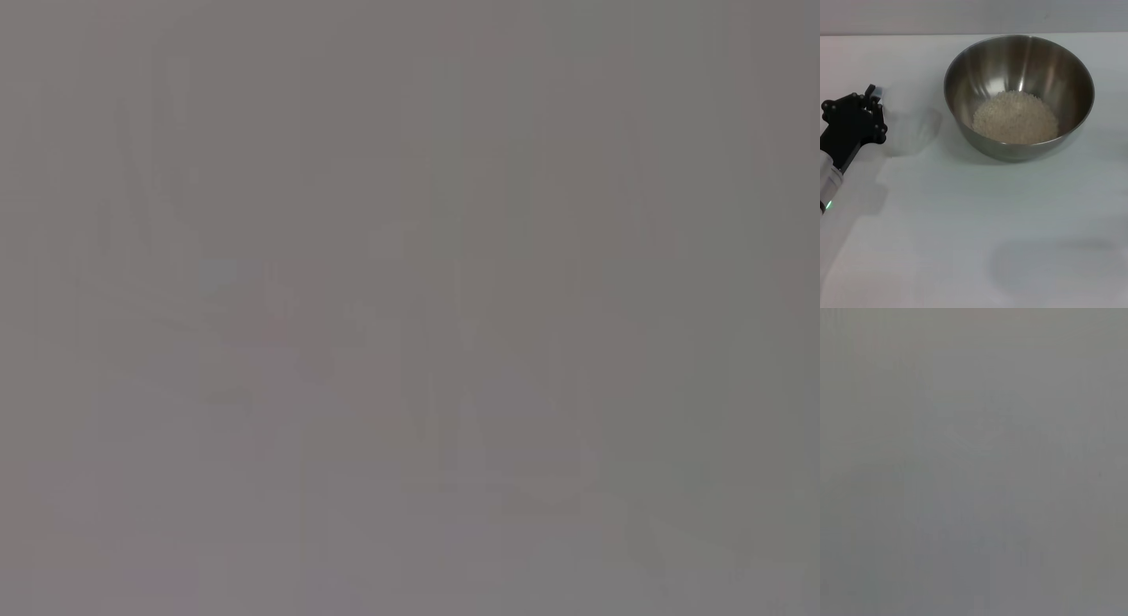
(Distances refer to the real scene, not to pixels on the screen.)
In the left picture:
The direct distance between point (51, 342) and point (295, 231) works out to 5 cm.
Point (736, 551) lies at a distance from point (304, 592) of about 10 cm.
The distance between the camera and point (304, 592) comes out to 41 cm.
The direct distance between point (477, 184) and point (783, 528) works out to 11 cm.
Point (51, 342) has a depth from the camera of 38 cm.
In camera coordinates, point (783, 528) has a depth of 45 cm.
